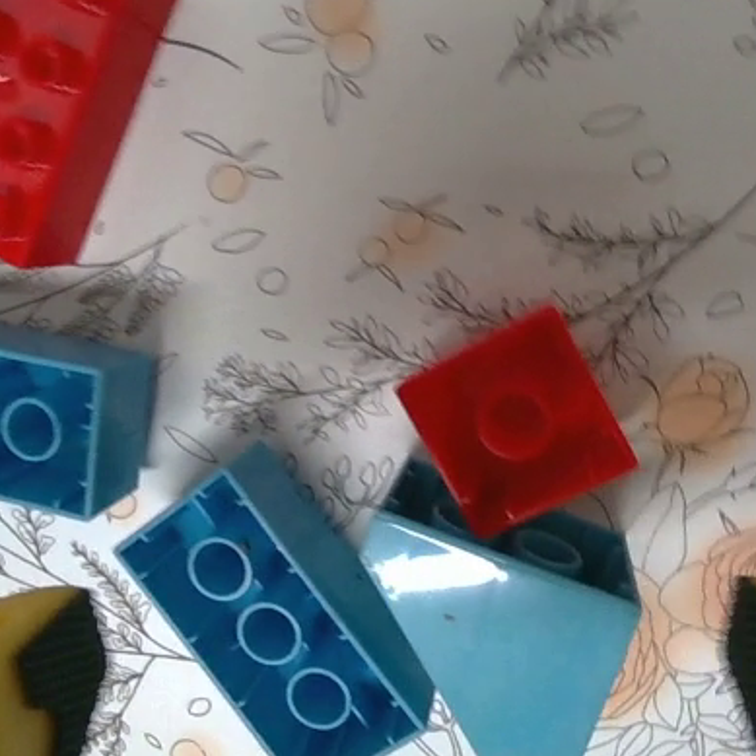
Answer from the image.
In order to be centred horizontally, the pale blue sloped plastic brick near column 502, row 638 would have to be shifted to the left.
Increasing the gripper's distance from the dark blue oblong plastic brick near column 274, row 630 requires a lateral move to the right.
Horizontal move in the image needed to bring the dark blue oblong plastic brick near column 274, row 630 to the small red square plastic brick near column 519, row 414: right.
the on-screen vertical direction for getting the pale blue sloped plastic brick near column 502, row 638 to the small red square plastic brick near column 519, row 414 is up
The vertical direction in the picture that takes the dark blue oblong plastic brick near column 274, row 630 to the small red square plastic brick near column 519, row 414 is up.
